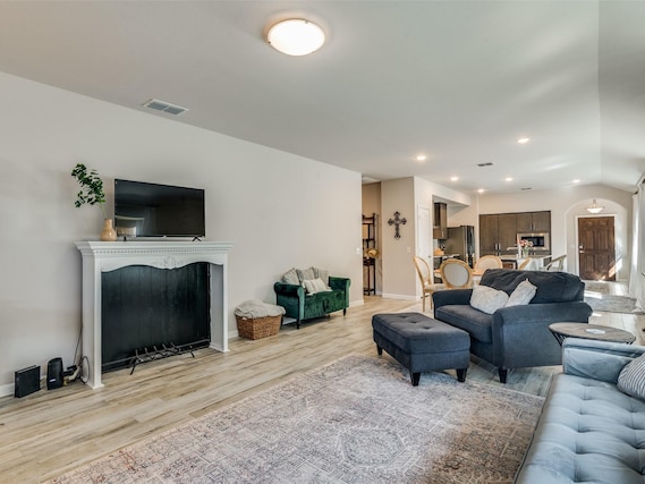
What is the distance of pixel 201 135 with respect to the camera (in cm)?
454

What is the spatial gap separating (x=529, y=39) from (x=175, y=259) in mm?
3816

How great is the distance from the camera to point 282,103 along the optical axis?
147 inches

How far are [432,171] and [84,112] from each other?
6.31 meters

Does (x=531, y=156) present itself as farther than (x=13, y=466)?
Yes

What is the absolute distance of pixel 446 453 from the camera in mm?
2139

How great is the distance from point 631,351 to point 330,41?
290 cm

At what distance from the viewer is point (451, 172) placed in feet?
25.4

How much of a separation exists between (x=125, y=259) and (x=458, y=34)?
349cm

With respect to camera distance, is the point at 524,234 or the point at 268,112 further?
the point at 524,234

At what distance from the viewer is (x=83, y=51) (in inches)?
106

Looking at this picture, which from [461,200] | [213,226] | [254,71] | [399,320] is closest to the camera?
[254,71]

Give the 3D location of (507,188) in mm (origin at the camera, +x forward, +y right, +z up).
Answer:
(10529, 5555, 1601)

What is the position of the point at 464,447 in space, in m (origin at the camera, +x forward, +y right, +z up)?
(2.21, 0.90, -1.30)

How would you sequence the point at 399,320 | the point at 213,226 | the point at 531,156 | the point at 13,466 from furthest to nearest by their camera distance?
the point at 531,156 → the point at 213,226 → the point at 399,320 → the point at 13,466

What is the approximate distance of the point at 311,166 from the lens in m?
6.26

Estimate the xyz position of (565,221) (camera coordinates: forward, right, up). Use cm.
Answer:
(1076, 743, 62)

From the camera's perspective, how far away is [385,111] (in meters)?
4.02

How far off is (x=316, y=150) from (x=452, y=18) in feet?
11.2

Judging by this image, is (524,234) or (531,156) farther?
(524,234)

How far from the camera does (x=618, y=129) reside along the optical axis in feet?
15.3

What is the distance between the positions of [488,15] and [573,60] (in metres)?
1.17

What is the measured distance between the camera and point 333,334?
4996 millimetres
